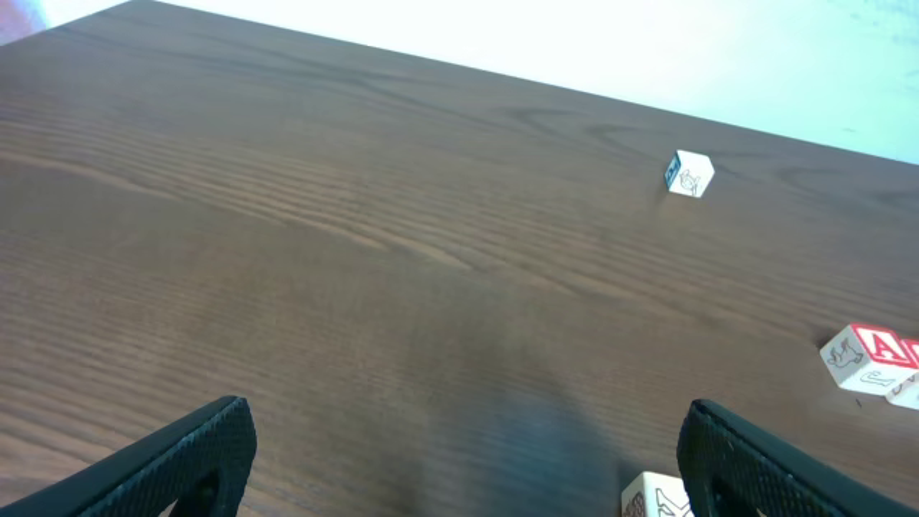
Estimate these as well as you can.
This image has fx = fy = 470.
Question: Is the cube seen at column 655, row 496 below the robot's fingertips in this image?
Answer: yes

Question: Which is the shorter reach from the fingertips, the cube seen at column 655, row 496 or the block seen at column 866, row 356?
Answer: the cube

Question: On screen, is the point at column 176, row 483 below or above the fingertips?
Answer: below

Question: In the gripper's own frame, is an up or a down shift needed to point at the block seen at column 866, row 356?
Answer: down

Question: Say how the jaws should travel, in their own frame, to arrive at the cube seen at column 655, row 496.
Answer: 3.3 inches to the right, 4.2 inches down, 2.5 inches forward

